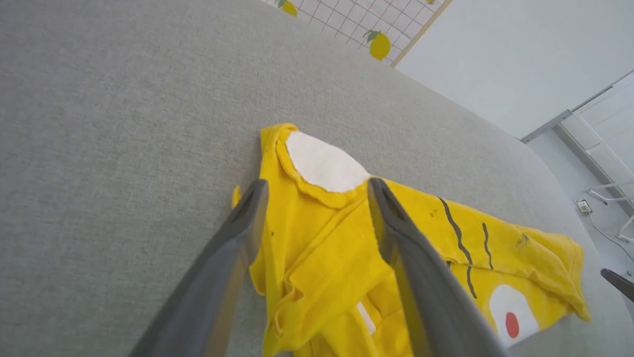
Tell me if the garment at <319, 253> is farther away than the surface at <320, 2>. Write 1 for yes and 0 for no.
0
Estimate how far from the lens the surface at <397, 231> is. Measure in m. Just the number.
0.082
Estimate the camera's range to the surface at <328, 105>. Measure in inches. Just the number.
10.8
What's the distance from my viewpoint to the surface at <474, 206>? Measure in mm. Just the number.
321
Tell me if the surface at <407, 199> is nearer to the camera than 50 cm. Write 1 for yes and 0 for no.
1
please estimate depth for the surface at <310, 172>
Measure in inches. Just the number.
7.2
